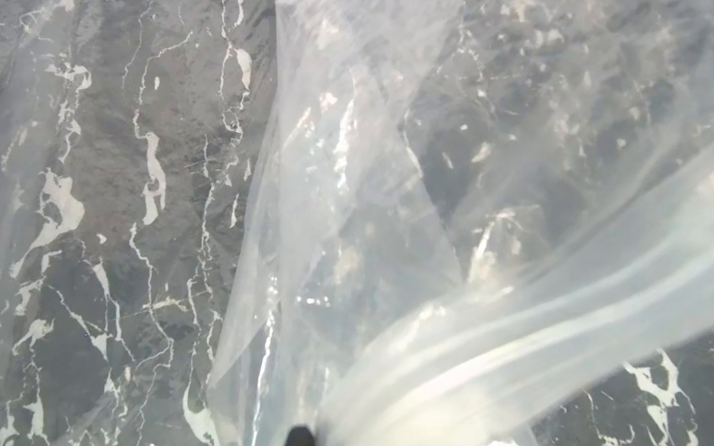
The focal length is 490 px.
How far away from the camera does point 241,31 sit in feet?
0.967

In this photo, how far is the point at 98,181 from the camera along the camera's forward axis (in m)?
0.265

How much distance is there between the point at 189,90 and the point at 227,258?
0.099 m

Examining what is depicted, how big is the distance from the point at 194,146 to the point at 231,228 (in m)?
0.051

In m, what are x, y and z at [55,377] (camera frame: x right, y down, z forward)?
(-0.150, 0.071, 0.241)

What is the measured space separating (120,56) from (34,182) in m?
0.086

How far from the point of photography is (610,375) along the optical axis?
0.262m

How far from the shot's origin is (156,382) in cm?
24.4

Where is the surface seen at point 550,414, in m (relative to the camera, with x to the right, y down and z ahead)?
(0.092, 0.085, 0.256)

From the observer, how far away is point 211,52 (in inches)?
11.41

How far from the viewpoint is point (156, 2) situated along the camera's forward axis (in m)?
0.296

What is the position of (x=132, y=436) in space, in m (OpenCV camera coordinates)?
(-0.108, 0.094, 0.238)

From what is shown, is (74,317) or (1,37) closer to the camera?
(74,317)

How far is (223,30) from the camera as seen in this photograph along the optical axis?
29.4 cm

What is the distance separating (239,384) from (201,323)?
34 millimetres

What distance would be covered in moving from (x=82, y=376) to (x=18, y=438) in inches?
1.46

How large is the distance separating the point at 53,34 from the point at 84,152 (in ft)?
0.270

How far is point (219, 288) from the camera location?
0.257m

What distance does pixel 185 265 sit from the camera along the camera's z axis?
0.258 m

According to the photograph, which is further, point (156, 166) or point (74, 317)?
point (156, 166)
